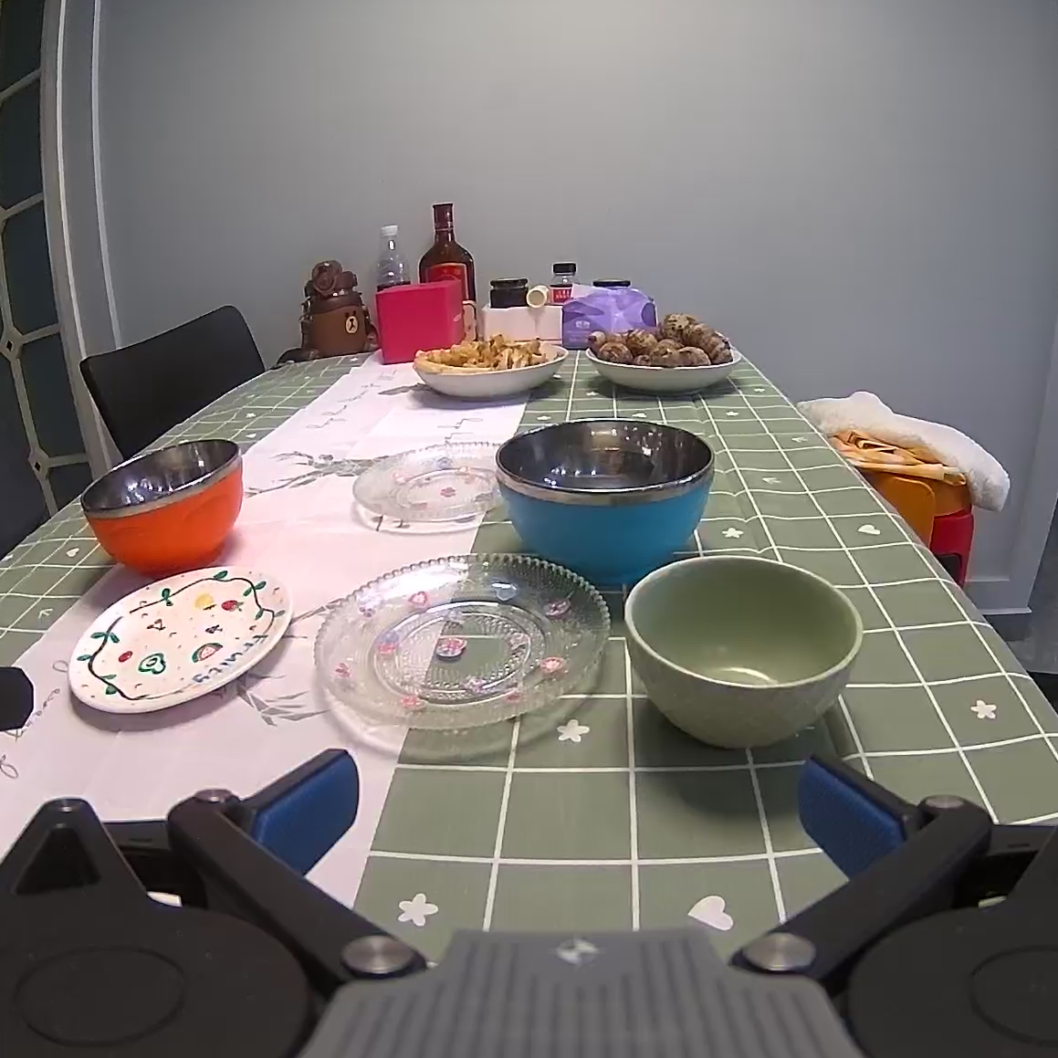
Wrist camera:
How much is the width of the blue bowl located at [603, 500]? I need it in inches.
4.4
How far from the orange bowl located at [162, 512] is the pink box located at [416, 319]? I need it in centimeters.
69.8
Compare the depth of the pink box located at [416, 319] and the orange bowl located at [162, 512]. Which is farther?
pink box
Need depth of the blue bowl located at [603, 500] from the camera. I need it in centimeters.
35.2
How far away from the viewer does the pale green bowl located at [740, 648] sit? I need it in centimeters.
32.1
